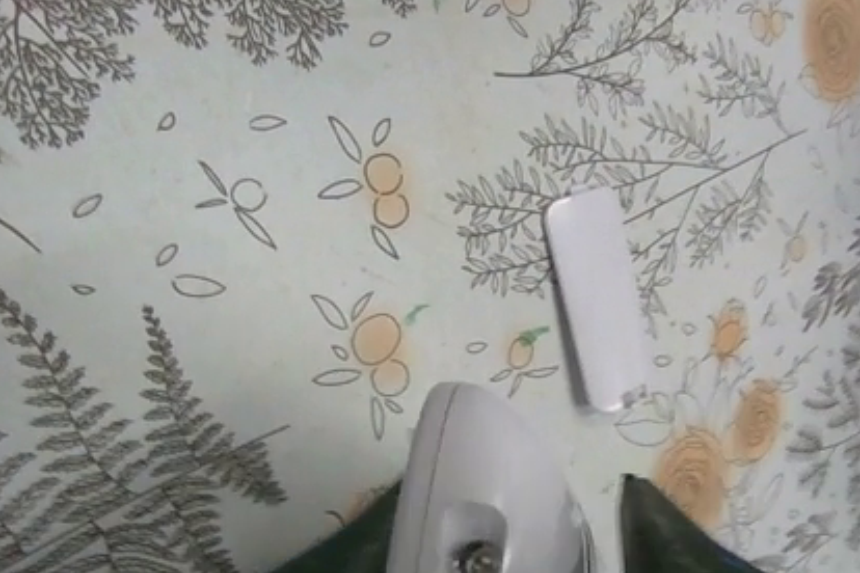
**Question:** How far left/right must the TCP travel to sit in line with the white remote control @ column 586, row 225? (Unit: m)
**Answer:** 0.014 metres to the right

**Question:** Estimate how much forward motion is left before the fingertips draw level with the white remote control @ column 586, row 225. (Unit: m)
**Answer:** about 0.094 metres

